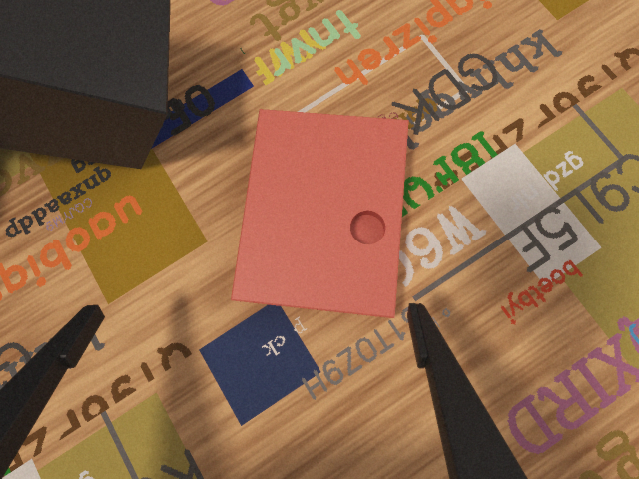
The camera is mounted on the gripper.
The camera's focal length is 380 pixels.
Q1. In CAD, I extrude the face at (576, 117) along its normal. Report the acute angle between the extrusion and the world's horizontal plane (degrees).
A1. 90°

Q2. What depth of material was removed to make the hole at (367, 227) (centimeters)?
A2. 0.6 cm

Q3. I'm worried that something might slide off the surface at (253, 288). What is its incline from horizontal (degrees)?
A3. 0°

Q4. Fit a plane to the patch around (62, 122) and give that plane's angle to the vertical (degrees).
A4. 0°

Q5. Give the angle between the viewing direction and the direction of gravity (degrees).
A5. 11°

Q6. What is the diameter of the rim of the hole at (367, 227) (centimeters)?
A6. 1.2 cm

